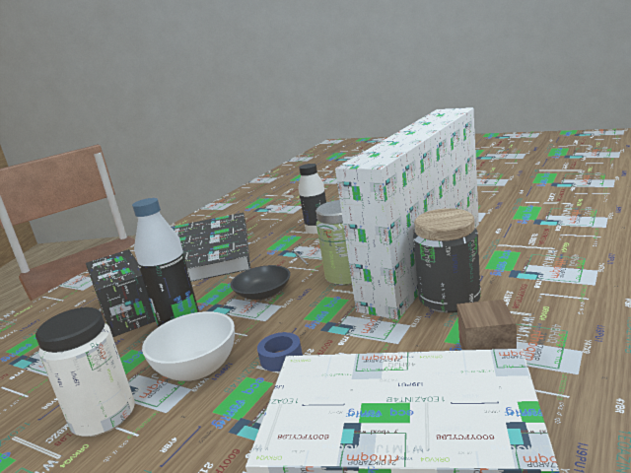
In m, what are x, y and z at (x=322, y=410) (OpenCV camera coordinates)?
(0.006, 0.152, 0.475)

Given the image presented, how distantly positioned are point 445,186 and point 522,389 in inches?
13.42

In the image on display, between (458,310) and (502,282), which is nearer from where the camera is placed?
(458,310)

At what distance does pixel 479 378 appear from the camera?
48.1 centimetres

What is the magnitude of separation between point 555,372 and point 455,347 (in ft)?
0.33

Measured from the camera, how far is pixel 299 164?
142.7 centimetres

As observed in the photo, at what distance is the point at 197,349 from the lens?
0.65 metres

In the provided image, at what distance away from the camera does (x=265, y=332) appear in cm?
67.1

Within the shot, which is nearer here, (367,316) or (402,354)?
(402,354)

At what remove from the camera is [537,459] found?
1.281 feet

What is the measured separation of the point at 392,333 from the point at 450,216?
0.15 metres

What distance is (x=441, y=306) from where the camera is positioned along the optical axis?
2.102ft

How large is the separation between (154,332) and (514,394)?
1.281ft

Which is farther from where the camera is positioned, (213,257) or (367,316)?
(213,257)

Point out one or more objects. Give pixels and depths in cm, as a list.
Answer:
- cube [486,326]: 52.6 cm
- box [404,415]: 45.4 cm
- bottle [162,264]: 64.8 cm

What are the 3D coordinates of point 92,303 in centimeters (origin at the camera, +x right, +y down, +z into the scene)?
(-33.9, 10.1, 82.9)

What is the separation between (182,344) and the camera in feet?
2.12

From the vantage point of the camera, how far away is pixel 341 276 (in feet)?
2.43
